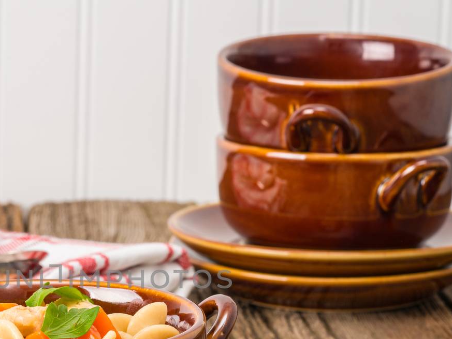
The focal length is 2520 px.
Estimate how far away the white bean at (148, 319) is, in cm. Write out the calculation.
Edges: (127, 325), (167, 310)
Real size ≈ 2.0 cm
Size in pixels = √((167 - 127)² + (325 - 310)²) = 43 px
Distance = focal length × real size / size in pixels = 2520 × 2.0 / 43 = 117.2 cm
